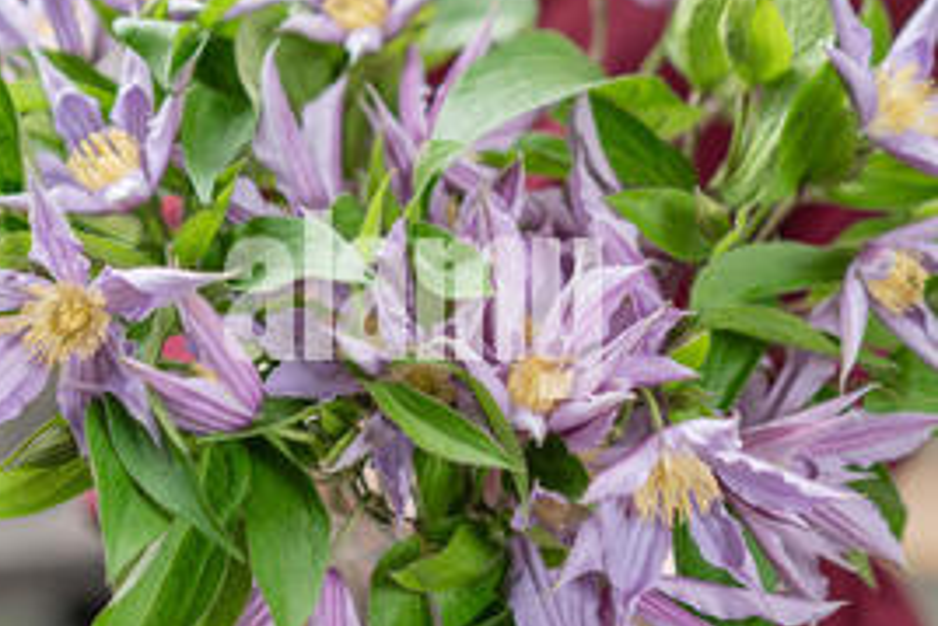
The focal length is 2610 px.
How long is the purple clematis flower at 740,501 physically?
96 mm
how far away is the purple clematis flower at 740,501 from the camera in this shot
843 mm
